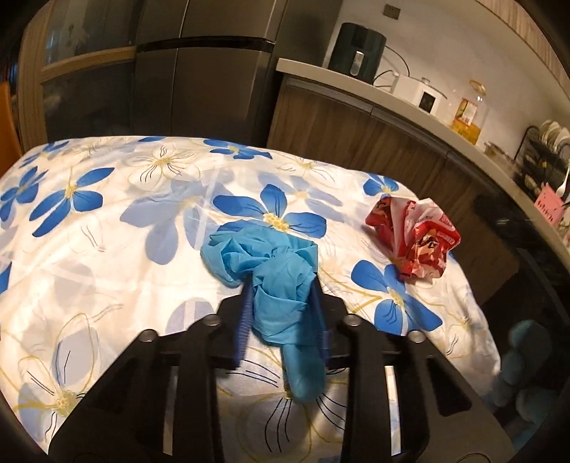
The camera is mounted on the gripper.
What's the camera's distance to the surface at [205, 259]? 132 millimeters from the camera.
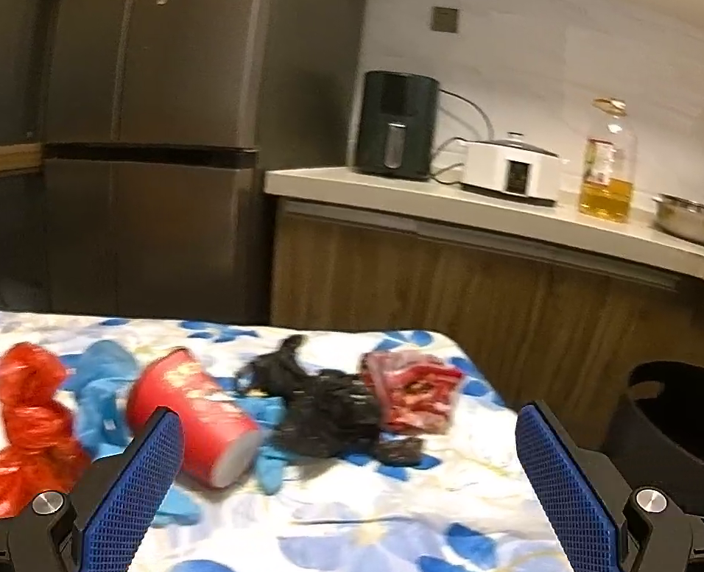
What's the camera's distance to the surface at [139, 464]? 85 millimeters from the camera.
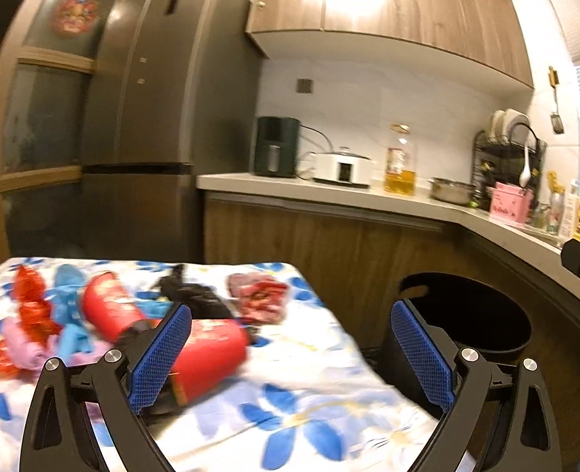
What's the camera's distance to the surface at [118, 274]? 397 millimeters from the camera.
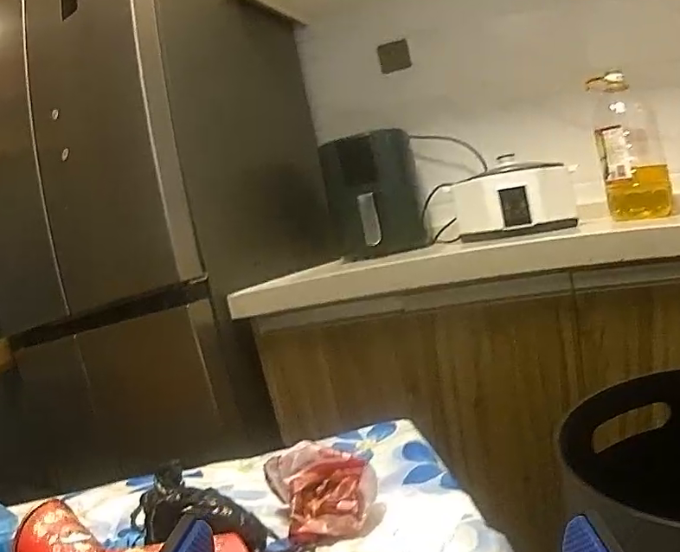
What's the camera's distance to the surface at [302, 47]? 1548 millimeters from the camera.
